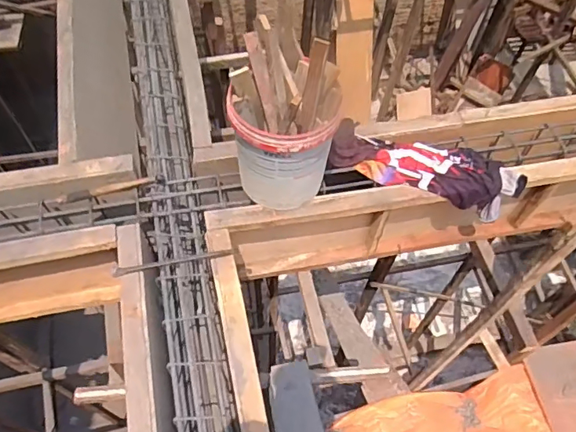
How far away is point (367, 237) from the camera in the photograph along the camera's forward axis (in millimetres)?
1866

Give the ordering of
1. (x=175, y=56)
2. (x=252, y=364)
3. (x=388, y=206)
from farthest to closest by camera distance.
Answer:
1. (x=175, y=56)
2. (x=388, y=206)
3. (x=252, y=364)

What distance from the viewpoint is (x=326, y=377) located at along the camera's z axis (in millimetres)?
1692

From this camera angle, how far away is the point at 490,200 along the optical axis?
5.515 feet

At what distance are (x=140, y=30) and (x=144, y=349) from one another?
1397 millimetres

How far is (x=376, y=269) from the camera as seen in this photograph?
2909mm

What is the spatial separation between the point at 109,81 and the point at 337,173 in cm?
116.5

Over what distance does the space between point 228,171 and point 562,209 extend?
1.393 m

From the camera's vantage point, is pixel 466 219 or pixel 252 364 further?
pixel 466 219

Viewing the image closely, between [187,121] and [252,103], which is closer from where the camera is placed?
[252,103]

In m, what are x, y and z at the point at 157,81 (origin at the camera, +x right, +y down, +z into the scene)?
(-0.571, -0.587, 2.216)

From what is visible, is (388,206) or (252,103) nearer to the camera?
(252,103)

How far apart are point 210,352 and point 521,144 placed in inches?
53.34

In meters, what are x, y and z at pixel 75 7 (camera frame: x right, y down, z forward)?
(-0.837, -0.820, 2.010)

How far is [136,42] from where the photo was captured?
2.125 meters

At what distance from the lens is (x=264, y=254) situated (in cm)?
187.6

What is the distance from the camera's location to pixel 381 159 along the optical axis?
5.675 ft

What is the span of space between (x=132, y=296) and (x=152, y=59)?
1224mm

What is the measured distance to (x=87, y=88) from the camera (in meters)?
1.996

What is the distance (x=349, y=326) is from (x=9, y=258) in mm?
1906

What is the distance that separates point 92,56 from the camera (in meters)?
2.038

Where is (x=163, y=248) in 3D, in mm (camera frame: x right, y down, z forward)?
(-422, 110, 1686)

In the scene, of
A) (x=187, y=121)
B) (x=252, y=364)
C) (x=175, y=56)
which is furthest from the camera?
(x=175, y=56)
